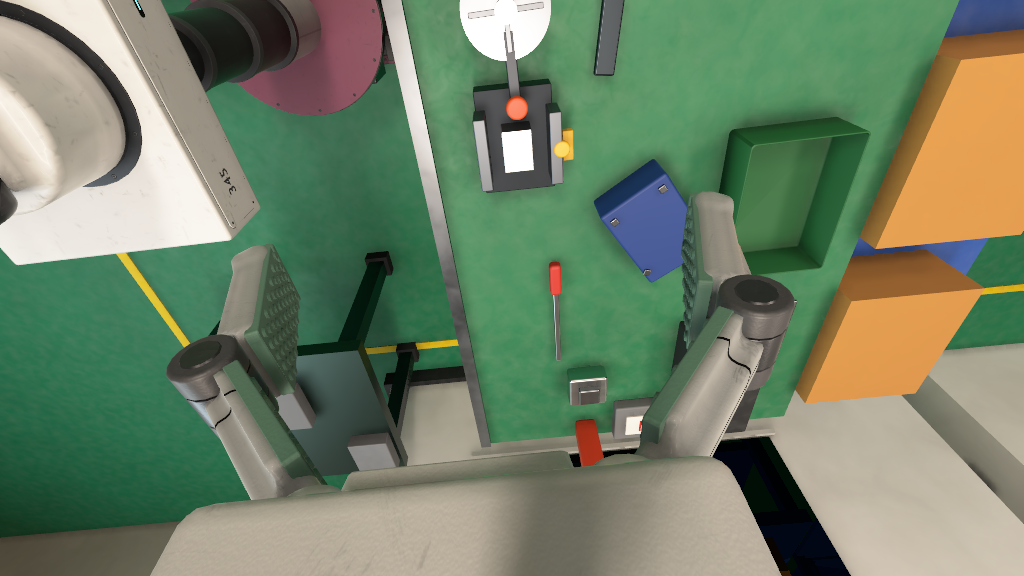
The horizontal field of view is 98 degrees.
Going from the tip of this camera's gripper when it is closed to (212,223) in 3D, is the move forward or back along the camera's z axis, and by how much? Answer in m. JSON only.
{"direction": "forward", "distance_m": 0.422}

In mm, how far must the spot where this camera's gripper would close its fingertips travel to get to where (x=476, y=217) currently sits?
769

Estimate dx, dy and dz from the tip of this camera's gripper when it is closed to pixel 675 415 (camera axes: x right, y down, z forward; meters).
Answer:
(0.040, 0.037, -0.076)

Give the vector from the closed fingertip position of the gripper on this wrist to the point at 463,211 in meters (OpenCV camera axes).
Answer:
(-0.088, -0.140, 0.746)

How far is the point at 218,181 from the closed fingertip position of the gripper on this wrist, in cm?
57.5

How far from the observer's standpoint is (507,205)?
90.0 centimetres

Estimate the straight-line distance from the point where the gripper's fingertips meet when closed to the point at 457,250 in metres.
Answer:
0.81

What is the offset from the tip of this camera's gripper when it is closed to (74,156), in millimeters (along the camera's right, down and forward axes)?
(-420, -115, 283)

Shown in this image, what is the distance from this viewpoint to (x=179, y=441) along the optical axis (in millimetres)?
2556

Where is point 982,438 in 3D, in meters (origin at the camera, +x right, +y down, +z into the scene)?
(2.117, 0.677, 2.015)

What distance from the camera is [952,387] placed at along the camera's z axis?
86.10 inches

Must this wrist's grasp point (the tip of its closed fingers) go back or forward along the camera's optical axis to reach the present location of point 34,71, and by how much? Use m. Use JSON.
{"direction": "forward", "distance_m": 0.253}

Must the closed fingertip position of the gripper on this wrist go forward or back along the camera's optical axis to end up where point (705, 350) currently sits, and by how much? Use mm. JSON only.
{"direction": "back", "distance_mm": 65}

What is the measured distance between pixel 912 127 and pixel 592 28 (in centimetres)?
63.0

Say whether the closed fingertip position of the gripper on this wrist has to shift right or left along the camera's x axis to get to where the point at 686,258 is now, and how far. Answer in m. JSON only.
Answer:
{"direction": "right", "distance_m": 0.064}

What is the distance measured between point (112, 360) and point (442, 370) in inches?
62.49

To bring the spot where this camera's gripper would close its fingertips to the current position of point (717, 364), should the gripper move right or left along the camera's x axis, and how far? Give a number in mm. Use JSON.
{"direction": "right", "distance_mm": 52}

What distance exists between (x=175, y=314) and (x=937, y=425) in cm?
369.2

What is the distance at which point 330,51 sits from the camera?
3.943 feet

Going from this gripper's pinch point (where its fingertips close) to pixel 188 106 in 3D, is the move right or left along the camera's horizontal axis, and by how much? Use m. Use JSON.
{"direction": "left", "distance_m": 0.380}
